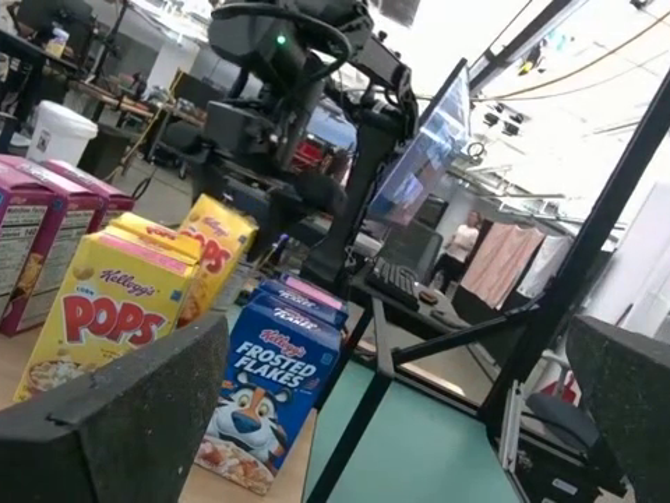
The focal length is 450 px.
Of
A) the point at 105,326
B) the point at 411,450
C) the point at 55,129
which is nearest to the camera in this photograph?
the point at 105,326

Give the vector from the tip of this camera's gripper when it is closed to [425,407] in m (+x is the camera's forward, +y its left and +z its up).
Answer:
(0.610, -0.129, -0.231)

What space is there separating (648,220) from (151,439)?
4.00 metres

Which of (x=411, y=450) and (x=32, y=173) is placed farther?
(x=411, y=450)

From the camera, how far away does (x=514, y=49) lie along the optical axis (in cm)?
315.6

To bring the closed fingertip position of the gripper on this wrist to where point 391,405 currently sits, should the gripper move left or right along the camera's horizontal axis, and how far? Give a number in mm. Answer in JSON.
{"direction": "right", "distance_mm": 68}

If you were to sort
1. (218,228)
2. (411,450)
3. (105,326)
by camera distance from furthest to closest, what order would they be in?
(411,450)
(218,228)
(105,326)

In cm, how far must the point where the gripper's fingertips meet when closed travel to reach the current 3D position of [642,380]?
5.0

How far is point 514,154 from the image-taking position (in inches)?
156.25

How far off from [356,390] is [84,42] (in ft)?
12.65

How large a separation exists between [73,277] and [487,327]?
0.62 meters

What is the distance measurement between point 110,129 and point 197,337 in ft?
13.04

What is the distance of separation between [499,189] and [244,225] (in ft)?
12.90

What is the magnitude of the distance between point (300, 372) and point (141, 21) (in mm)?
4463

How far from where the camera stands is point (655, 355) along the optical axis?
0.08m

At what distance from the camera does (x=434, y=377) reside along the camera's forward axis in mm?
778

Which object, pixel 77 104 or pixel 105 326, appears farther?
pixel 77 104

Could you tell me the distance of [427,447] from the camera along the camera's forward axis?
59.0 cm

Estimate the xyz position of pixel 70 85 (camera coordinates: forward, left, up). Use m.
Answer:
(3.474, 1.972, 1.236)

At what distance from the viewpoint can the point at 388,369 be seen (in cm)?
27.0

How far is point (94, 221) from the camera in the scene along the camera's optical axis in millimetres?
393

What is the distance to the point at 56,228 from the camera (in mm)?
343

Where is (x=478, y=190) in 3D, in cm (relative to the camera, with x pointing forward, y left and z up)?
(403.1, -129.8, 54.9)

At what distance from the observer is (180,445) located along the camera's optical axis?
8.5 centimetres

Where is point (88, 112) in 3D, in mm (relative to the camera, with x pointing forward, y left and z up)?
(3604, 1908, 1078)

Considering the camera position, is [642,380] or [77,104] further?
[77,104]

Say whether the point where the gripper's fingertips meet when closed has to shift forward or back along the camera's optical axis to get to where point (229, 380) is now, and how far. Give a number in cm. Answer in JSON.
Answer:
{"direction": "forward", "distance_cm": 19.2}
